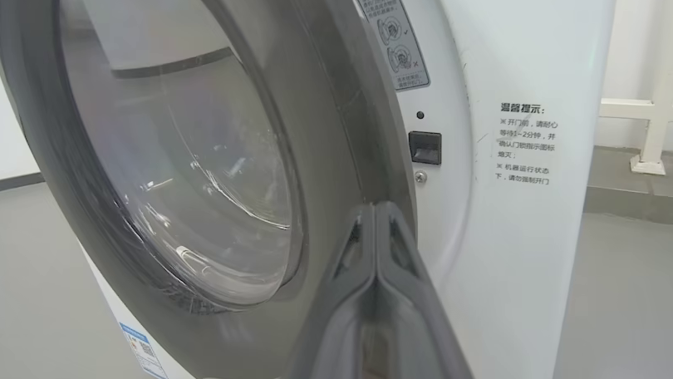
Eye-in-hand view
How far away from the viewer does the spot at pixel column 457, row 40 sit?
21.7cm
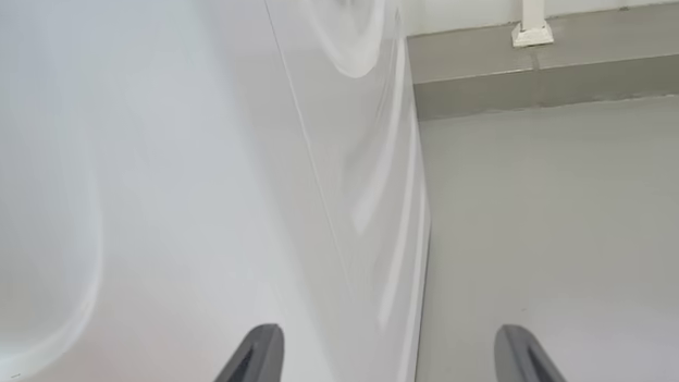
How far away from the viewer does the spot at pixel column 653, row 236 sit?
68.8cm
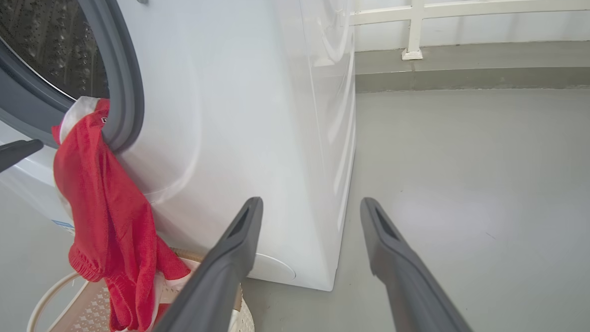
How far away from the viewer does the spot at pixel column 442, row 110 sit?
83.7cm
